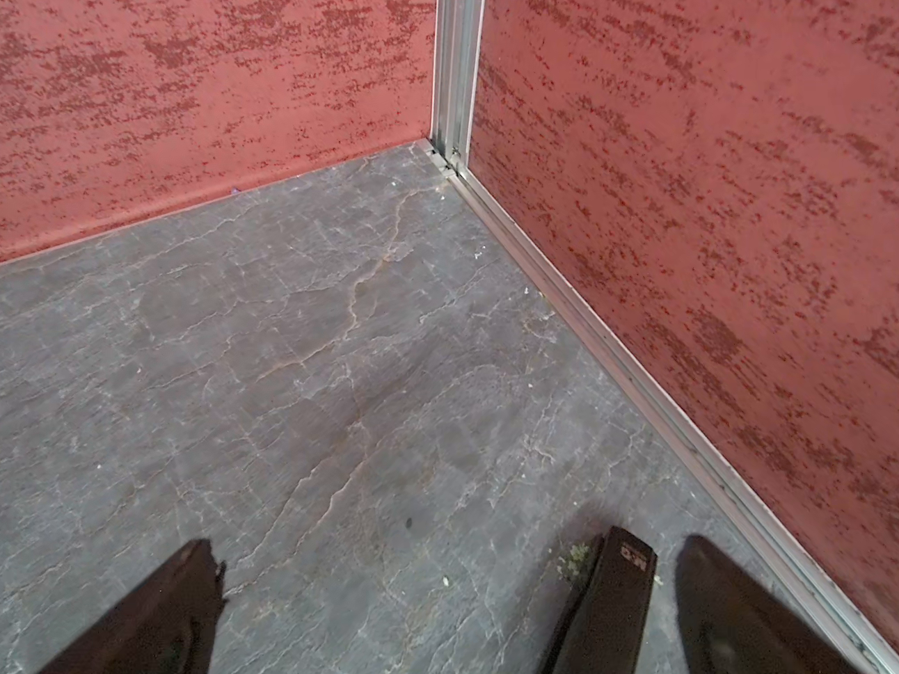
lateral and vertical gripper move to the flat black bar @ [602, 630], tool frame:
right: 0.075 metres; down: 0.139 metres
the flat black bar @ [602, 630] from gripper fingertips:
0.173 metres
